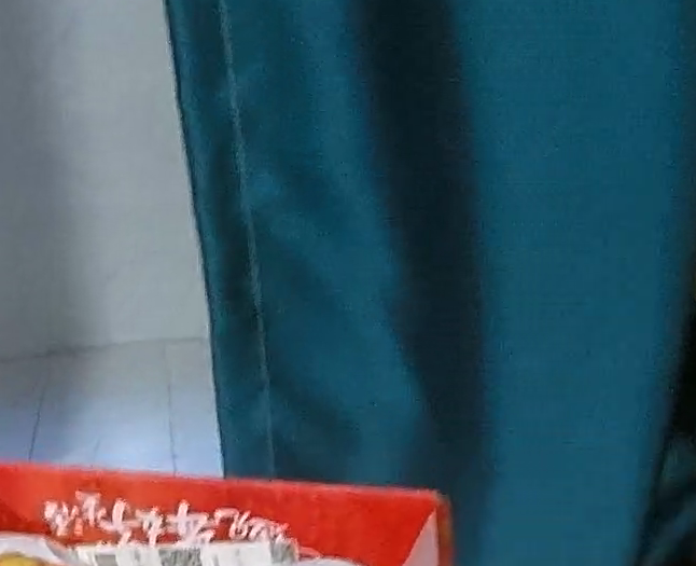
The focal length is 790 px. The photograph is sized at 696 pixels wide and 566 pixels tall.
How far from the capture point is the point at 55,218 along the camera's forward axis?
6.425ft

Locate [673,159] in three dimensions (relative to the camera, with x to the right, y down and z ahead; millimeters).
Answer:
(160, -65, 368)

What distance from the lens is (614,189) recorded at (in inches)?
15.05

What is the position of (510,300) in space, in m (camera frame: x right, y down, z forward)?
(0.087, 0.007, 0.425)

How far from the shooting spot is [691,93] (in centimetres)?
35.5

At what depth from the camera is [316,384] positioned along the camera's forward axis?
480mm

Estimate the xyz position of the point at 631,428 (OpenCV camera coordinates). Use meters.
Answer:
(0.165, 0.077, 0.439)

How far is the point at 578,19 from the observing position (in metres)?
0.35

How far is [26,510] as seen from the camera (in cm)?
40.1

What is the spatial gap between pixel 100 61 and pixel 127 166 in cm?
27.5

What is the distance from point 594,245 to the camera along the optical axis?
39.7 centimetres

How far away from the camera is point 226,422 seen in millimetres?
486

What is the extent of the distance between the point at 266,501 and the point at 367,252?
0.15 metres

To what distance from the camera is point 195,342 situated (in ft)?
6.93

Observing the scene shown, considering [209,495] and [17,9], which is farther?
[17,9]

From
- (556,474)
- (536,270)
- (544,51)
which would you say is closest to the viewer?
(544,51)

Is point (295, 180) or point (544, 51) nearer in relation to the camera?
point (544, 51)

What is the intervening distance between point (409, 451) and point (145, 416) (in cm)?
136.1

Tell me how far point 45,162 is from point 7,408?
0.62 meters

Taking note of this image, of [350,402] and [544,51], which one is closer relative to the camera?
[544,51]

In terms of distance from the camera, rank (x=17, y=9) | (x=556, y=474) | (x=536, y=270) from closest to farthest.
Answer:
(x=536, y=270) → (x=556, y=474) → (x=17, y=9)

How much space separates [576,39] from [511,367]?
0.598 ft

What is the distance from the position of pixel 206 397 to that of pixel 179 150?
621mm
